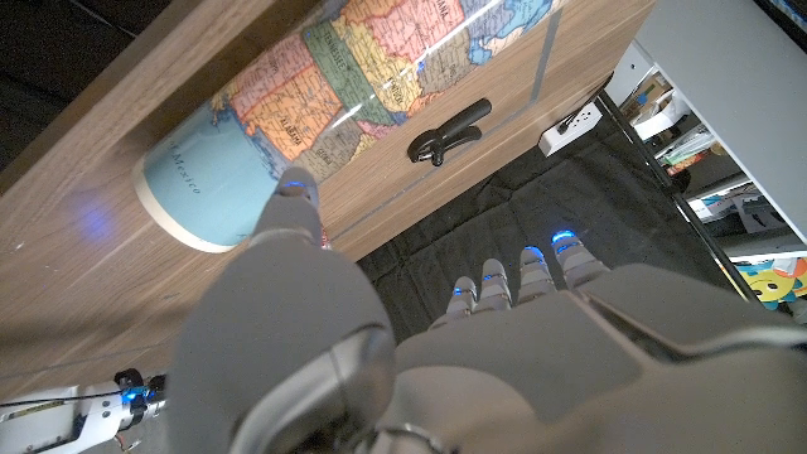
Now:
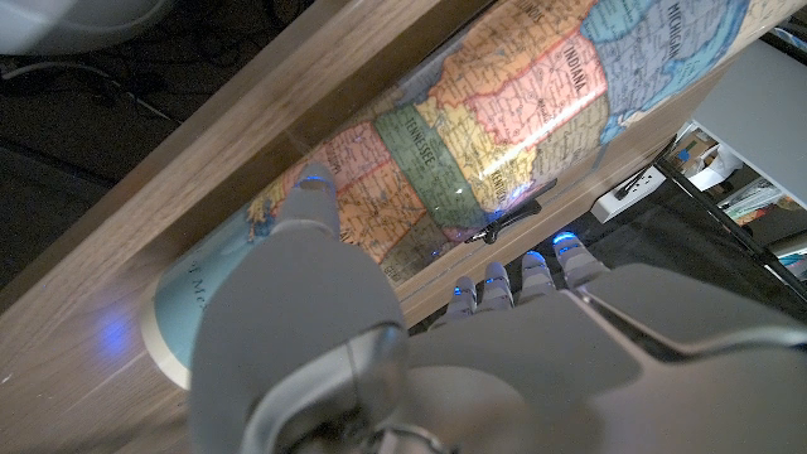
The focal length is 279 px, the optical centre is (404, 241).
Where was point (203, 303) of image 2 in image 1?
[183, 171]
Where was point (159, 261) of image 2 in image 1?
[139, 149]
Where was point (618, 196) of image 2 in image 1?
[560, 130]
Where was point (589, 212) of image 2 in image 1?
[537, 146]
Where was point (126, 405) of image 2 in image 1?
[120, 290]
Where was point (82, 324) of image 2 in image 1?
[80, 201]
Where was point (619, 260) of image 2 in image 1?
[562, 192]
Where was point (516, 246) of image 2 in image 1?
[467, 175]
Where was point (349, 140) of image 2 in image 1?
[285, 47]
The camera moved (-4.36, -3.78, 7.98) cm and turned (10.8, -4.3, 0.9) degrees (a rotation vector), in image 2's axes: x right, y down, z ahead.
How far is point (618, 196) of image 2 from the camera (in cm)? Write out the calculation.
In image 1: (560, 130)
Lens distortion: small, but non-square pixels can throw off triangulation
Depth by eye: about 67.5 cm
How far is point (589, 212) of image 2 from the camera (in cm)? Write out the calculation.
In image 1: (537, 146)
Lens distortion: small, but non-square pixels can throw off triangulation
Depth by eye: about 78.2 cm
